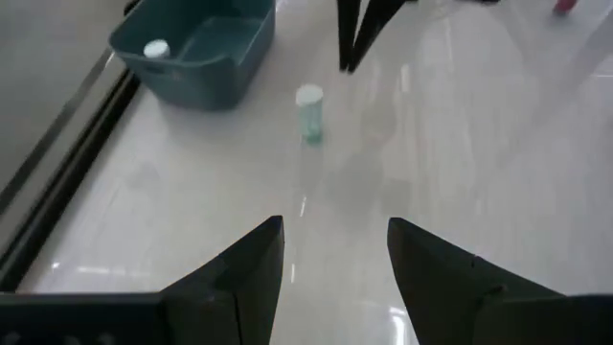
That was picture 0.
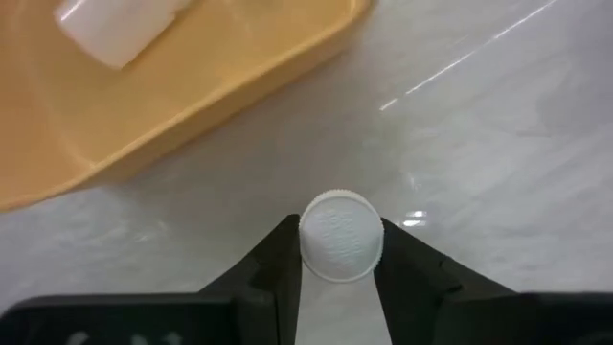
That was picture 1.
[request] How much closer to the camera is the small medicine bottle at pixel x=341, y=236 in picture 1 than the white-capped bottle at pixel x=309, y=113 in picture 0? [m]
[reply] 0.214m
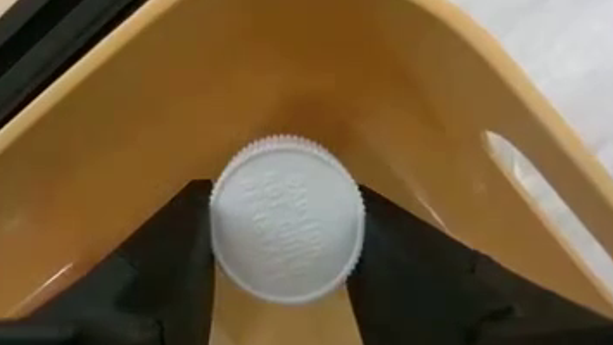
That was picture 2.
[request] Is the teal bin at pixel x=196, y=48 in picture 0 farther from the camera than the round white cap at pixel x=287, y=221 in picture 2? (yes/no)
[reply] Yes
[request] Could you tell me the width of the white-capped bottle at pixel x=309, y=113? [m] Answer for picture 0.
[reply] About 0.024m
